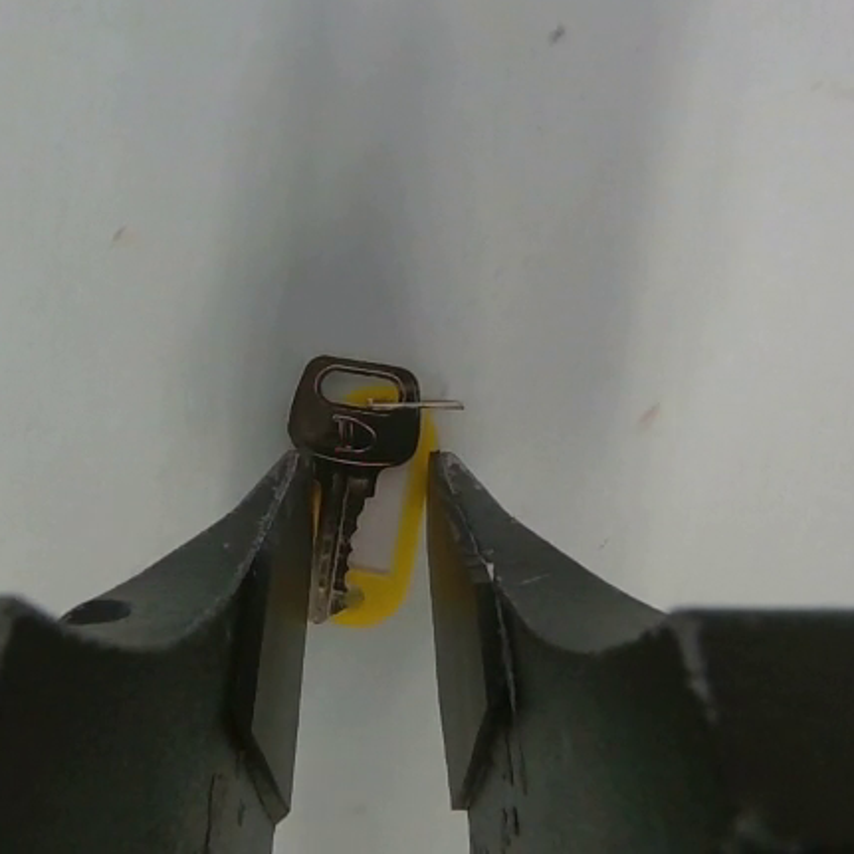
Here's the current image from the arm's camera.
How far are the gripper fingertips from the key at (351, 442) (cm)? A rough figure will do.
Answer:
1 cm
